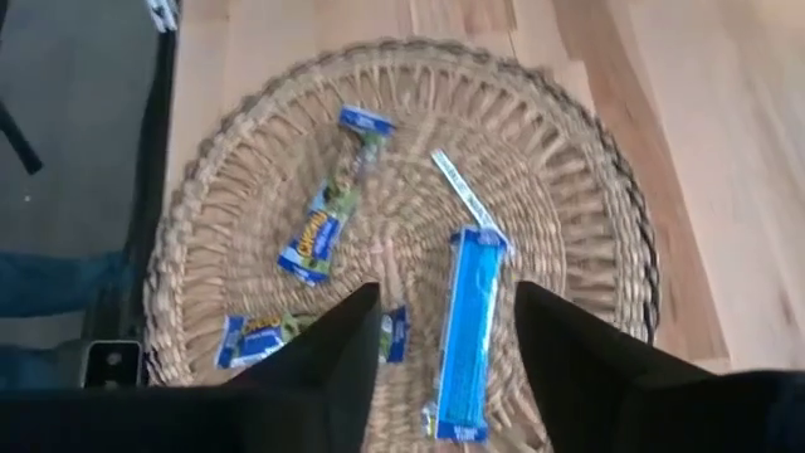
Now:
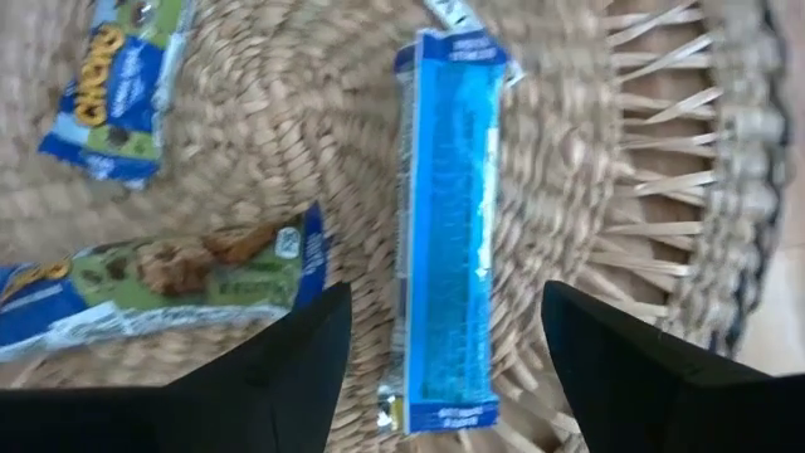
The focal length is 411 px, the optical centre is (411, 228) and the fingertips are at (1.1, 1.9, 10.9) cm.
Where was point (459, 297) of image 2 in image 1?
[470, 364]
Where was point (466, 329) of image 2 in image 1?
[472, 380]
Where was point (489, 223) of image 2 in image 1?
[490, 327]
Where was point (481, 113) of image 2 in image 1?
[489, 272]
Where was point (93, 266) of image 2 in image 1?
[291, 323]
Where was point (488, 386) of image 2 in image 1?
[482, 417]
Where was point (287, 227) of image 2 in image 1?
[386, 315]
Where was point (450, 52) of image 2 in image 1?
[478, 239]
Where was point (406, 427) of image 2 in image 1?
[435, 435]
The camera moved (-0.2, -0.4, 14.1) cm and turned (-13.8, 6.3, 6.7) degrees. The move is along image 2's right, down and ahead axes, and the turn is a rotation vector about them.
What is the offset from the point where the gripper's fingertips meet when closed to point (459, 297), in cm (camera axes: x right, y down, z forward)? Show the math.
In image 1: (470, 364)
Lens distortion: small
Corrected for the turn = (470, 364) rotated by (13.8, -6.3, -6.7) degrees = (432, 255)
Shift in y = 255 − 297 = -42 px
Pixels from centre = 255 − 228 = 27 px
Depth = (focal length × move down − pixels from centre × move ahead) ÷ shift = (411 × (-0.4) − 27 × 14.1) ÷ (-42) = (-164.4 − 380.7) ÷ (-42) = -545.1 ÷ (-42) = 13.0 cm
Right of the camera = (x − centre x) × depth ÷ focal length = (459 − 411) × 13.0 ÷ 411 = 1.5 cm
Down from the camera = (y − centre y) × depth ÷ focal length = (297 − 228) × 13.0 ÷ 411 = 2.2 cm
Offset = (right, down, depth) − fingertips = (1.5, 2.2, 13.0) − (1.1, 1.9, 10.9) = (0.4, 0.3, 2.1) cm
Between the fingers? no
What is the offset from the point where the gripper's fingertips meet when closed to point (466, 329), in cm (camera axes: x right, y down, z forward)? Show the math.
In image 1: (472, 380)
Lens distortion: small
Corrected for the turn = (472, 380) rotated by (13.8, -6.3, -6.7) degrees = (435, 269)
Shift in y = 269 − 329 = -60 px
Pixels from centre = 269 − 228 = 41 px
Depth = (focal length × move down − pixels from centre × move ahead) ÷ shift = (411 × (-0.4) − 41 × 14.1) ÷ (-60) = (-164.4 − 578.1) ÷ (-60) = -742.5 ÷ (-60) = 12.4 cm
Right of the camera = (x − centre x) × depth ÷ focal length = (466 − 411) × 12.4 ÷ 411 = 1.7 cm
Down from the camera = (y − centre y) × depth ÷ focal length = (329 − 228) × 12.4 ÷ 411 = 3.0 cm
Offset = (right, down, depth) − fingertips = (1.7, 3.0, 12.4) − (1.1, 1.9, 10.9) = (0.6, 1.1, 1.5) cm
Between the fingers? maybe
